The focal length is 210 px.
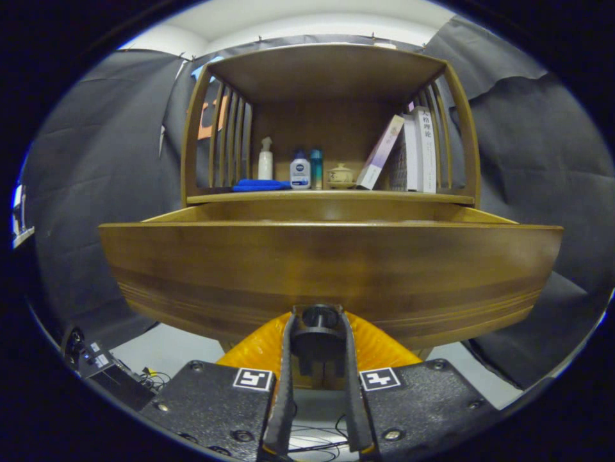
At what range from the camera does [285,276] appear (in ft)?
0.456

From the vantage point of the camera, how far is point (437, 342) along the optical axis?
0.468ft

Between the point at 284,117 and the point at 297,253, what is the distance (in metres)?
0.666

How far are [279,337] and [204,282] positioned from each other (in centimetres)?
8.6

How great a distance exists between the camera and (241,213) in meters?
0.371

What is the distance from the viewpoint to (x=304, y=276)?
13.8 cm

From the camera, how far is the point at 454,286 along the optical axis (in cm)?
12.8

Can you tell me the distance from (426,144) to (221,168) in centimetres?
52.4

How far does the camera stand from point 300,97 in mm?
553

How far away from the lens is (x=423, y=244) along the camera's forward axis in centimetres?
12.4

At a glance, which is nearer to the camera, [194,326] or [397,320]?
[397,320]

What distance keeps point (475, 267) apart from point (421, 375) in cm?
12.1

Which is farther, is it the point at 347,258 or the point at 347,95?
the point at 347,95

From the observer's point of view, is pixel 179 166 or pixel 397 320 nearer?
pixel 397 320

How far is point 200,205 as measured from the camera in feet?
1.164

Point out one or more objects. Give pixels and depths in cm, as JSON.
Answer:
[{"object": "blue cloth", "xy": [260, 185], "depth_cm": 52.9}, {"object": "white pump bottle", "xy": [265, 160], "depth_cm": 60.6}, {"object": "dark round knob", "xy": [318, 335], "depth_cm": 9.5}, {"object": "wooden drawer", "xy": [328, 269], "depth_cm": 13.6}, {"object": "little lidded pot", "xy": [341, 174], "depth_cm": 55.9}, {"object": "small white bottle", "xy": [300, 172], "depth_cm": 60.8}]

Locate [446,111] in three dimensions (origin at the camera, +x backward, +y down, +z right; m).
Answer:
(-0.758, -0.787, 0.768)

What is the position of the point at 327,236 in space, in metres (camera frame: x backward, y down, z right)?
(-0.130, 0.004, 0.013)
